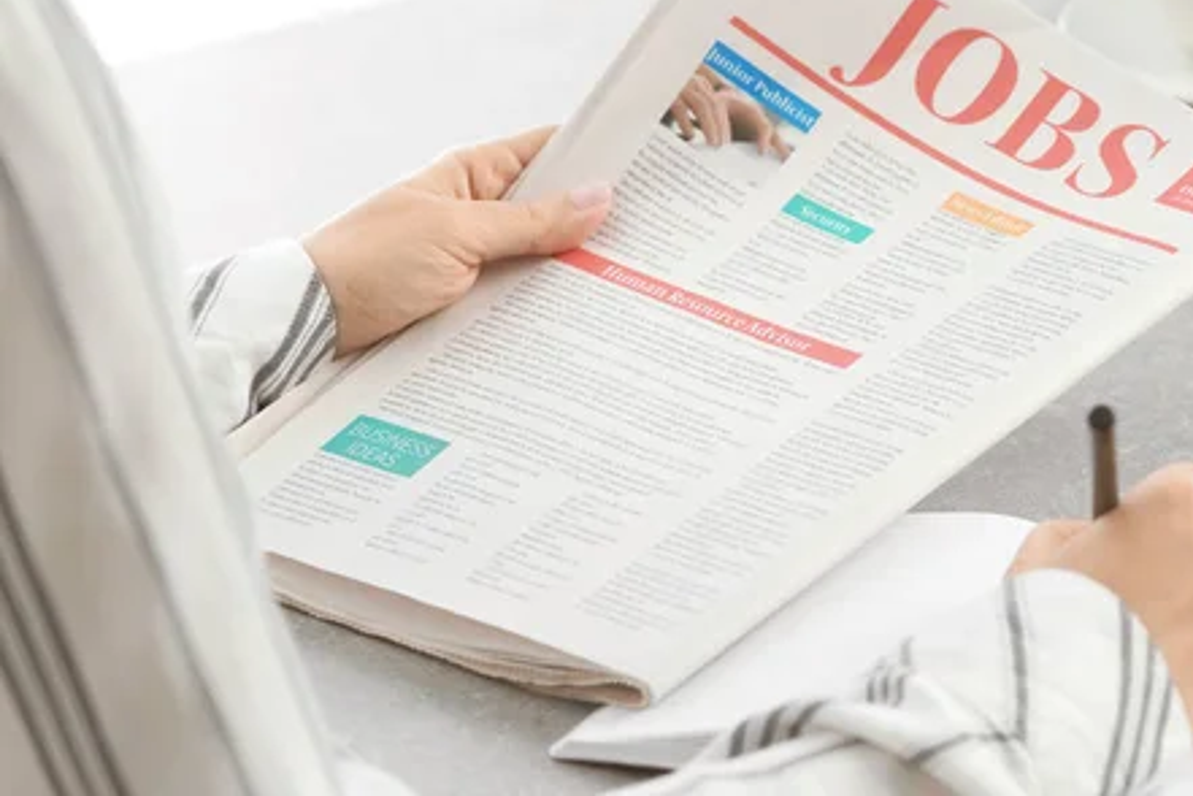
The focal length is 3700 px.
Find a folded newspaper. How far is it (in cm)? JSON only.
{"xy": [756, 304], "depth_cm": 127.4}
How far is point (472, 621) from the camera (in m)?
1.164
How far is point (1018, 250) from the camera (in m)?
1.285
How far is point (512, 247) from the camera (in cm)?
130.5
